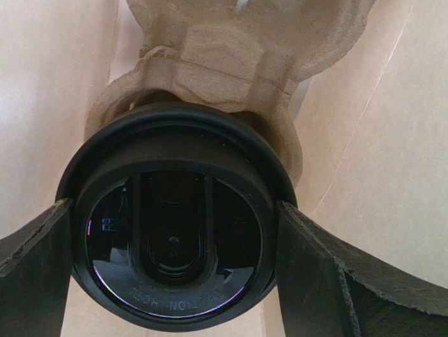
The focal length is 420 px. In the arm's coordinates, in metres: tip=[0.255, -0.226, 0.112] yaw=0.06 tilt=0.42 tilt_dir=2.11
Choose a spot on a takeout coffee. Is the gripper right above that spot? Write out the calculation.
Takeout coffee: at (175, 238)
Going straight down, the gripper lands at: (176, 214)
Gap right in the image ≈ 0.002 m
Gap up in the image ≈ -0.004 m
Image right, in the arm's axes = (cos(yaw), sin(yaw)) = (cos(0.06), sin(0.06)) = (0.998, 0.060)
Image up, in the arm's axes = (-sin(yaw), cos(yaw)) = (-0.060, 0.998)
Move = gap right × image right + gap up × image up = 0.002 × (0.998, 0.060) + (-0.004) × (-0.060, 0.998) = (0.002, -0.004) m
Target = tip + move = (0.255, -0.226) + (0.002, -0.004) = (0.257, -0.230) m
Length of the move = √(0.002² + (-0.004)²) = 0.004 m
Lined up (within 0.02 m)? 0.004 < 0.02, so yes
